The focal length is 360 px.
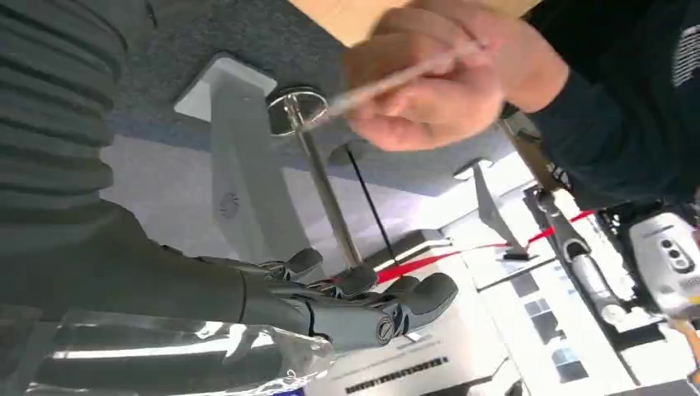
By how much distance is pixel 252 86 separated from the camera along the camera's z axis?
1420mm

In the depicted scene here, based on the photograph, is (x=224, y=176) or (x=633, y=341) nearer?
(x=224, y=176)

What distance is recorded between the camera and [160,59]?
1.200 meters

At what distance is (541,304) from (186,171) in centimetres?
516.7

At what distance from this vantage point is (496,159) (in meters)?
3.849

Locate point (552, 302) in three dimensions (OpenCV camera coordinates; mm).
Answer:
(2870, 1450, 5042)

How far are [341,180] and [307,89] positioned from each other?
46.13 inches

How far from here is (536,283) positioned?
5.224 metres

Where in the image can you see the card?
[387, 82]

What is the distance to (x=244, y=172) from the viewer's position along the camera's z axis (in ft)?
3.909

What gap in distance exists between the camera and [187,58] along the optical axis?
1.237m

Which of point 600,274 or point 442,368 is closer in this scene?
point 600,274

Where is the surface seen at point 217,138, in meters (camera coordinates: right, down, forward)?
(-0.475, -0.223, 1.270)

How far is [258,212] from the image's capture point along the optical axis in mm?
1158

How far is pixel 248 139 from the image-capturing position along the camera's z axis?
4.197 ft

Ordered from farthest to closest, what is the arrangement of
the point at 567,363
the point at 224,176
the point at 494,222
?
the point at 567,363 → the point at 494,222 → the point at 224,176

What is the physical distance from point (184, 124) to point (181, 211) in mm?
856

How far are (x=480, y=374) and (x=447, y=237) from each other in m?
2.145
